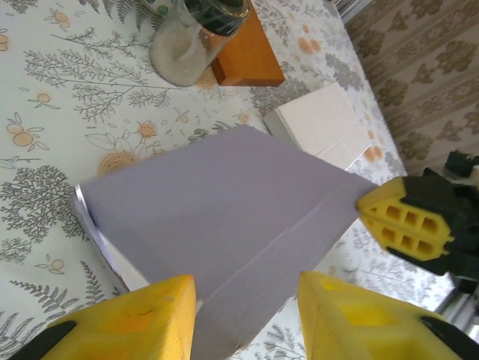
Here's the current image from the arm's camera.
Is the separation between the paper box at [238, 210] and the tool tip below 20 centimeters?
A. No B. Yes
B
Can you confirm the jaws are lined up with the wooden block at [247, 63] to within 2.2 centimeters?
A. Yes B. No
B
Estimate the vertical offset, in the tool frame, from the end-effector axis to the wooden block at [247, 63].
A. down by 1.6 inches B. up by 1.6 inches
B
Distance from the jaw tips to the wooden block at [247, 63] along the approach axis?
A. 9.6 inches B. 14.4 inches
B
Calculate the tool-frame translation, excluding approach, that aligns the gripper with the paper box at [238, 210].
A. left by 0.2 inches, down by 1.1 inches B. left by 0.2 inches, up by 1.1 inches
A
